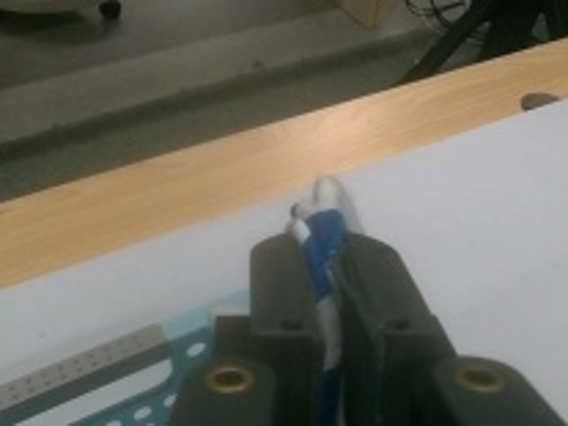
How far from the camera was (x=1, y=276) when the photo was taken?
1.247 feet

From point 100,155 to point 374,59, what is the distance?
0.81 m

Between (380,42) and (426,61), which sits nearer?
(426,61)

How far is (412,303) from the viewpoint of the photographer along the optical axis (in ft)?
0.28

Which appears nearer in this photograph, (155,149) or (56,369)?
(56,369)

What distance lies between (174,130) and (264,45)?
44.4 cm

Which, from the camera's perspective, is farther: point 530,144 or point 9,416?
point 530,144

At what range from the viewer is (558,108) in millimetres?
528

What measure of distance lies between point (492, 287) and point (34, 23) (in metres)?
1.66

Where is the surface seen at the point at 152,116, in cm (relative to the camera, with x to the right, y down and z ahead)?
(-32.1, -23.1, 144.2)

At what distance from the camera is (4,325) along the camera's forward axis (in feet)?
1.09

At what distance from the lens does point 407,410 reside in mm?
77

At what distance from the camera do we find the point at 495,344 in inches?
13.89

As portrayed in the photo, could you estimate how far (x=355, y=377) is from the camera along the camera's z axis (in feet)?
0.28

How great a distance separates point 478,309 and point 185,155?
0.25 meters

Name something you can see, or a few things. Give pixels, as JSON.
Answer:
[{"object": "striped cloth", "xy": [327, 226]}]

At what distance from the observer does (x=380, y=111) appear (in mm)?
538

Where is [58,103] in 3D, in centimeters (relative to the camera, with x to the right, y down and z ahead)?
(-55.3, -26.8, 144.8)
